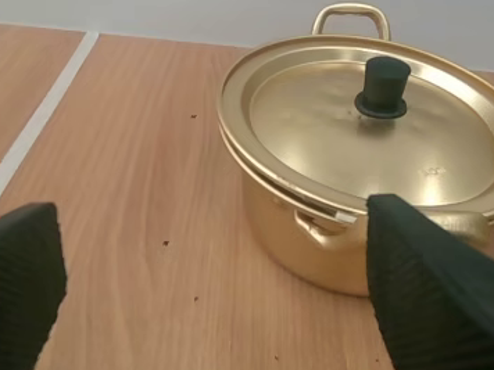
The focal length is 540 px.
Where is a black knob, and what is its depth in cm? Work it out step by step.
Location: (382, 89)
Edge pixels: (379, 120), (384, 56)
Span in pixels = sqrt((384 - 379)^2 + (120 - 56)^2) = 64 px
Actual span: about 3.3 cm
Depth = focal length * actual span / span in pixels = 540 * 3.3 / 64 = 27.8 cm
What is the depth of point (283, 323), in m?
0.256
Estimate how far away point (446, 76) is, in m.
0.330
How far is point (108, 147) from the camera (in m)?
0.354
